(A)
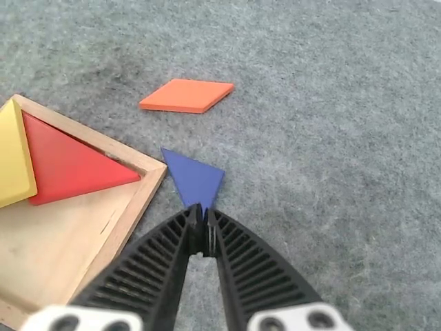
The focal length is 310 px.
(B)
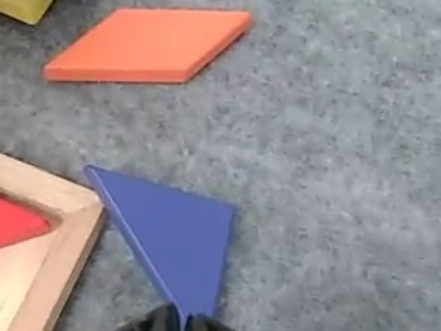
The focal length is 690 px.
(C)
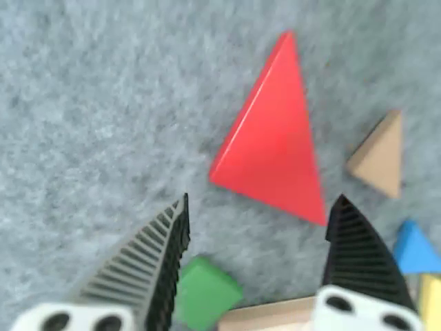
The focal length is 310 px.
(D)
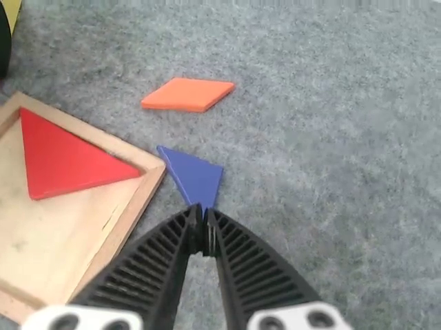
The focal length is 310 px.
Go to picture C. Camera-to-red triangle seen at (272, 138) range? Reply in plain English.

Somewhere near 6.0 in.

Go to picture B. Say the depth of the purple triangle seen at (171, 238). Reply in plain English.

Looks like 8.4 in.

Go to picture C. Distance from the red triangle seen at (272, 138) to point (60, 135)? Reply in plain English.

My estimate is 3.8 in.

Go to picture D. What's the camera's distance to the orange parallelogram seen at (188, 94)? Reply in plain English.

I'd say 9.7 in.

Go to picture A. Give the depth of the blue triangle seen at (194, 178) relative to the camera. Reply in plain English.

8.4 in from the camera.

